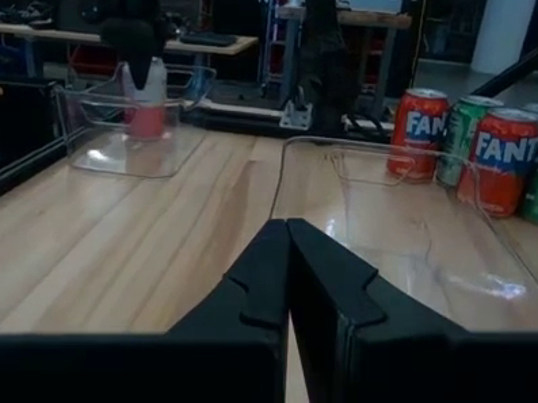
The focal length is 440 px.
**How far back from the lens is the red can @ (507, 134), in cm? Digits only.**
49.1

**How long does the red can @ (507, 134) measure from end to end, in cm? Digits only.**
12.2

